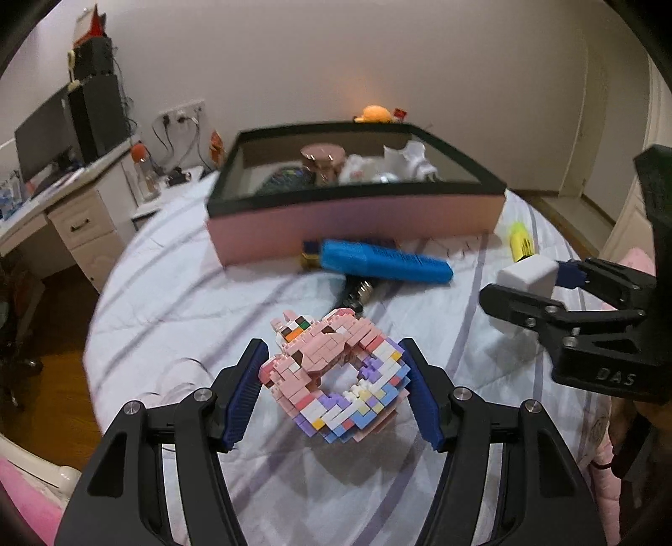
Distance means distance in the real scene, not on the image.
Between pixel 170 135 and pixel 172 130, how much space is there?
0.024 meters

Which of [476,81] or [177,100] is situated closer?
[177,100]

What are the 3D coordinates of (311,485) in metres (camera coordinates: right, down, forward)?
(-0.008, 0.100, 0.093)

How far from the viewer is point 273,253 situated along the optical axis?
0.208 metres

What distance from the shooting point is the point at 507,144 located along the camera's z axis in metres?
1.499

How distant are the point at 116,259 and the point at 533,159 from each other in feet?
10.071

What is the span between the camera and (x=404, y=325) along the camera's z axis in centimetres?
16.2

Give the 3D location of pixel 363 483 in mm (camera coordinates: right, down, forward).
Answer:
(17, 99, 93)

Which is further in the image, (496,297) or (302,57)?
(302,57)

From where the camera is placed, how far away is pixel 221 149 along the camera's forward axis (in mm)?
1036

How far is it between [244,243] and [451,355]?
0.560 ft

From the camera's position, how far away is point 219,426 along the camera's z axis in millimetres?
62

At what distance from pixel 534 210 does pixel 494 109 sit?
172.5 cm

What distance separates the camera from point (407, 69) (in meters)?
1.031

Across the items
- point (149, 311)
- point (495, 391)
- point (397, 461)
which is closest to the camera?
point (397, 461)

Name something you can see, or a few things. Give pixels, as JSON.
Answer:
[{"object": "brick-built pink donut", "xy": [336, 373]}]

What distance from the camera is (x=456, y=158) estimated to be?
27.6 cm

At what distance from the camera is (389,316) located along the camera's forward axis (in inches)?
6.62
